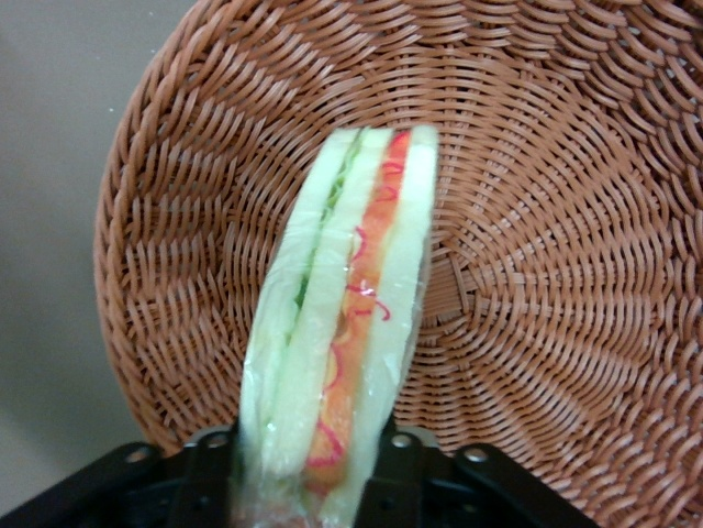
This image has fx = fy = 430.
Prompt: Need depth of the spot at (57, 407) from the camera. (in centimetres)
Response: 27.0 cm.

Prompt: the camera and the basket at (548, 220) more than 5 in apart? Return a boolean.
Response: True

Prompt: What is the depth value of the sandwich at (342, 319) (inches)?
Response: I'd estimate 5.0 in.

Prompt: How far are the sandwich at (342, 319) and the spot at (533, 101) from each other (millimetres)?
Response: About 134 mm.

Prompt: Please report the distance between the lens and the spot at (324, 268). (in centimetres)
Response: 13.4 cm from the camera.

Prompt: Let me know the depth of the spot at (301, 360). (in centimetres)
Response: Roughly 12.3 cm.

